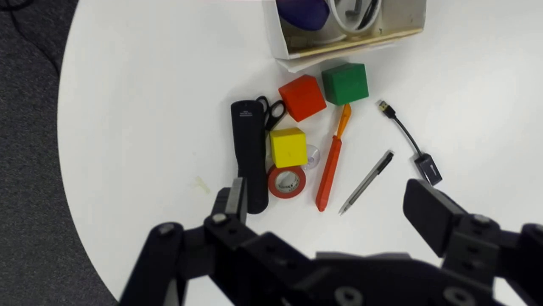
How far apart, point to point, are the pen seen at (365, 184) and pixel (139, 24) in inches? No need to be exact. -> about 18 inches
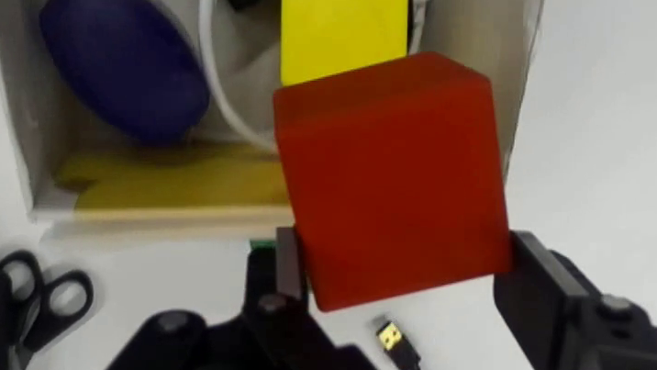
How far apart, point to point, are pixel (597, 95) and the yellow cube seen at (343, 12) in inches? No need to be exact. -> about 7 inches
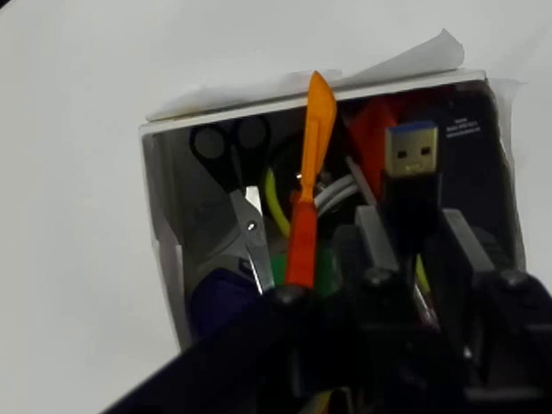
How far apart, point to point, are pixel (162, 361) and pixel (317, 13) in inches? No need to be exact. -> about 10 inches
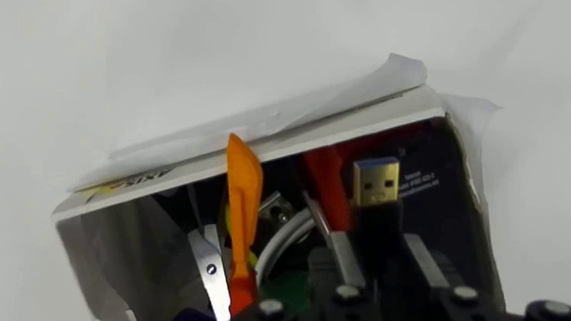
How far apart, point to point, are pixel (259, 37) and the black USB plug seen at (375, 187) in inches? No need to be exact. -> about 7 inches
